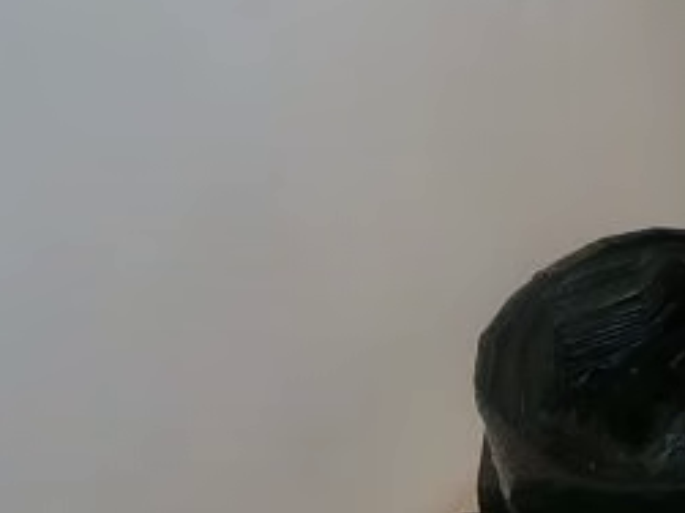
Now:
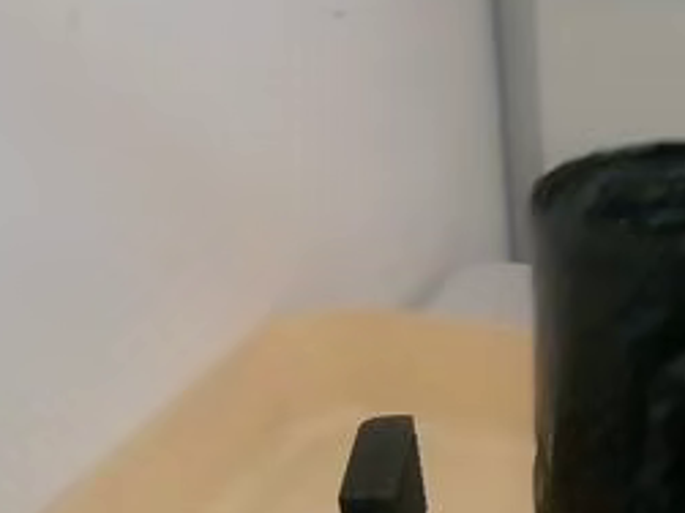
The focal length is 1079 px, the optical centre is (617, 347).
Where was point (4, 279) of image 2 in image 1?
[461, 264]
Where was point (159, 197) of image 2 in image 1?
[577, 193]
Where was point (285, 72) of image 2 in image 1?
[681, 76]
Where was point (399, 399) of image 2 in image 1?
out of view
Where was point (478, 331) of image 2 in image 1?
out of view
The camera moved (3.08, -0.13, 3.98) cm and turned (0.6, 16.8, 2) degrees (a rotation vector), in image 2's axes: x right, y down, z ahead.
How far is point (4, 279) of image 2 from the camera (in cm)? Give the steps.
Match in image 1: (461, 264)
Lens distortion: too large to triangulate
Depth by eye ≈ 46.7 cm
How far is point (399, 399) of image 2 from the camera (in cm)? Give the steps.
Match in image 1: out of view, so can't triangulate
Depth by eye ≈ 69.8 cm
